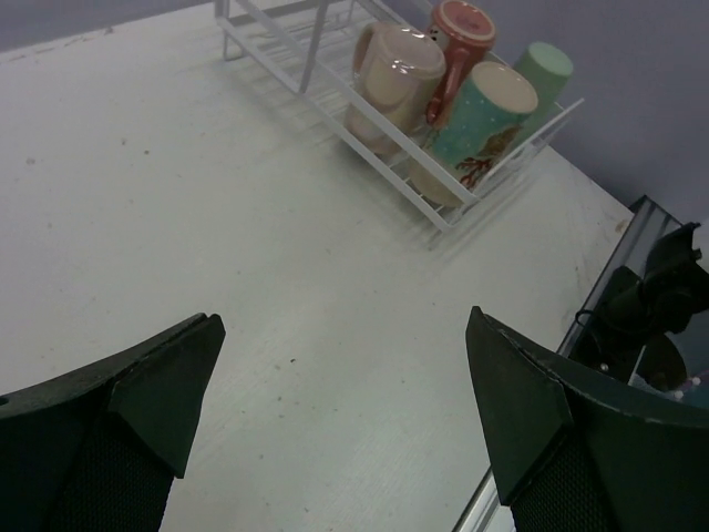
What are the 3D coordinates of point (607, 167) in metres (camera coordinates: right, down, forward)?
(0.424, -0.175, 0.738)

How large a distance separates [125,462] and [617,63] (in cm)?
79.4

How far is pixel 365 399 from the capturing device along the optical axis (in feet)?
1.36

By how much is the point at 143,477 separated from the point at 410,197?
43.9 cm

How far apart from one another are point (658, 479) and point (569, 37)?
77.9 cm

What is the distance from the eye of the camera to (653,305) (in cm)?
45.6

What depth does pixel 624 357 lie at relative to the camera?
0.52 metres

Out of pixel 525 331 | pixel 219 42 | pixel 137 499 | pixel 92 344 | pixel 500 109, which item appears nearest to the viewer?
pixel 137 499

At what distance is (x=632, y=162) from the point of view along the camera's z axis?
2.330ft

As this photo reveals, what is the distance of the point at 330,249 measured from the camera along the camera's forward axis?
0.49m

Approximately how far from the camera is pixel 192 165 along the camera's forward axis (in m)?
0.49

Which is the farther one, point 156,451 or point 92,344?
point 92,344

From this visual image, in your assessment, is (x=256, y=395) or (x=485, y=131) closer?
(x=256, y=395)

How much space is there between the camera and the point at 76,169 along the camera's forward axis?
0.44 metres

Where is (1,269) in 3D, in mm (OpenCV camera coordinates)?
(-315, 0, 374)

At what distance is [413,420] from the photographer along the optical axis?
0.42 meters

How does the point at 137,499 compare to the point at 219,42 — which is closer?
the point at 137,499

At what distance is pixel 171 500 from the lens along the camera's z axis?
1.074 ft

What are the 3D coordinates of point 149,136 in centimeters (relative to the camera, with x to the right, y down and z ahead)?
(-24.4, -15.2, 49.3)

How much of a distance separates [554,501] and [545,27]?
779 mm

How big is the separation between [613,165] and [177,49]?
2.315 ft

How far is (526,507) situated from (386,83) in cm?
43.4

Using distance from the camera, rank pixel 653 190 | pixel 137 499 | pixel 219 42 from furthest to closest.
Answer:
1. pixel 653 190
2. pixel 219 42
3. pixel 137 499
